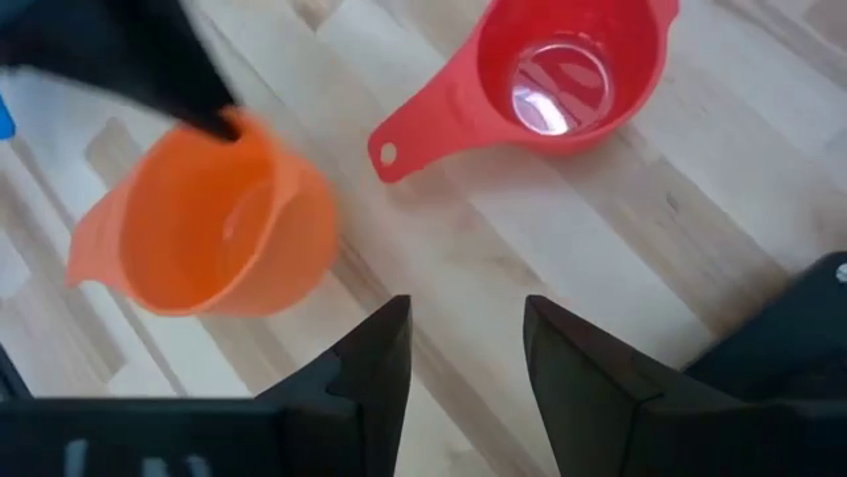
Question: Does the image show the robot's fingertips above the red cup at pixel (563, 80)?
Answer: no

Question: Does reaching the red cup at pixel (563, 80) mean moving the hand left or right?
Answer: right

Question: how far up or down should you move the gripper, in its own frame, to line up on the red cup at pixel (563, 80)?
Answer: 5.6 cm up

